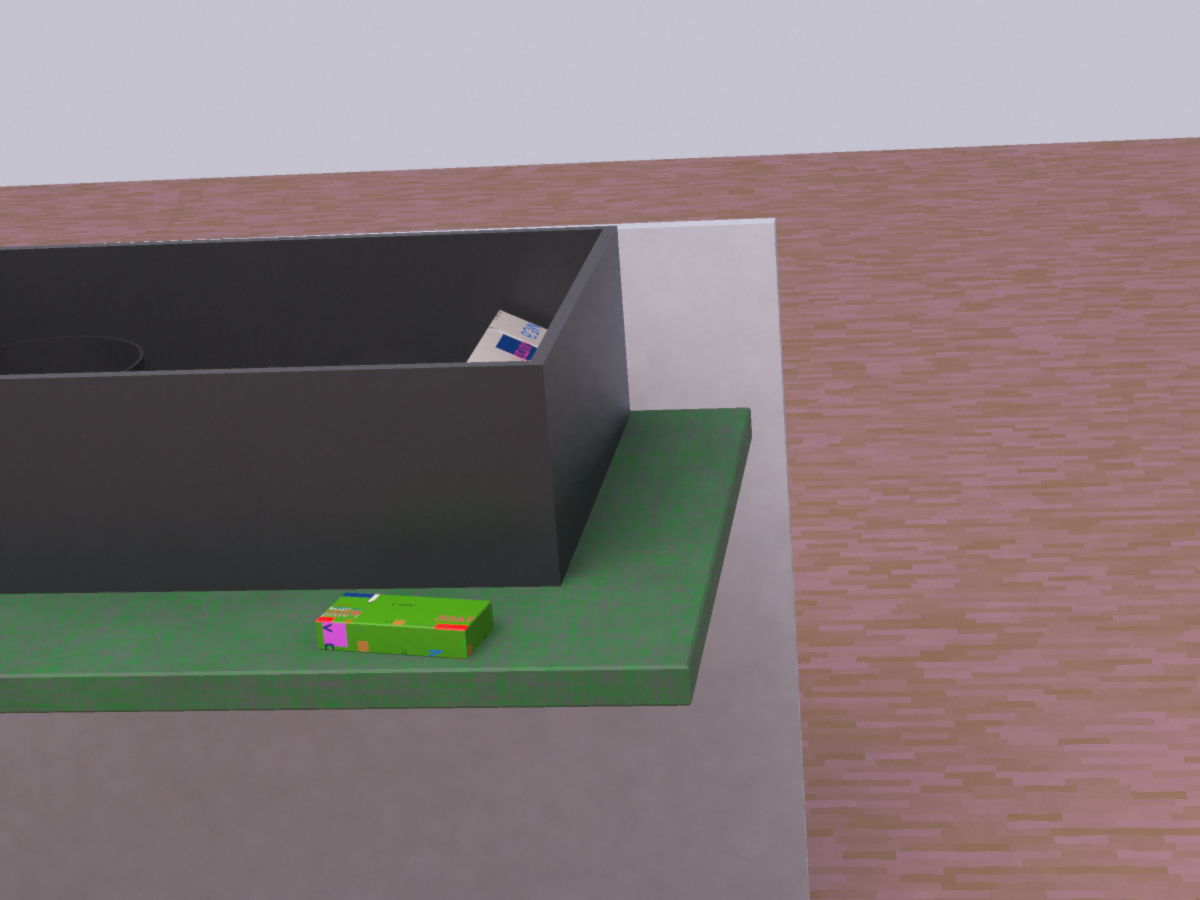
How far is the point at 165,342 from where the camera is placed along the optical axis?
2332mm

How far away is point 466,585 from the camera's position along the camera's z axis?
1941 millimetres

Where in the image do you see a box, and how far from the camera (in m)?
[405,625], 1.821 m

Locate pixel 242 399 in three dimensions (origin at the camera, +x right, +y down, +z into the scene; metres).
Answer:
(-0.260, -0.037, 1.917)

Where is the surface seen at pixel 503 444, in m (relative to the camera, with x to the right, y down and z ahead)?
(-0.070, -0.004, 1.901)

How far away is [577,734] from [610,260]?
66.1 centimetres

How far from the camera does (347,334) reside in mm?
2305

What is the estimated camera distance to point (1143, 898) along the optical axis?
2.892 m

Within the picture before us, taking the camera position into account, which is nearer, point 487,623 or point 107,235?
point 487,623

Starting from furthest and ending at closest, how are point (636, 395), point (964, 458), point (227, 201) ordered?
1. point (227, 201)
2. point (964, 458)
3. point (636, 395)

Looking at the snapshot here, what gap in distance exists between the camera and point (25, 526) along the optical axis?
6.481ft

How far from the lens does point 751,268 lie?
98.73 inches

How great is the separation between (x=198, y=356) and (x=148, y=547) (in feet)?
1.302

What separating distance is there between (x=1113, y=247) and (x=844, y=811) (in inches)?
102.61

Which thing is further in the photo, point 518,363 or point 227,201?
point 227,201

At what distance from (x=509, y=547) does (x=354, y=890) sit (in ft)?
3.165

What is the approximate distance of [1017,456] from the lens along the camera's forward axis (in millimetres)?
4292

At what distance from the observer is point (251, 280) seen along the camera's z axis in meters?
2.301
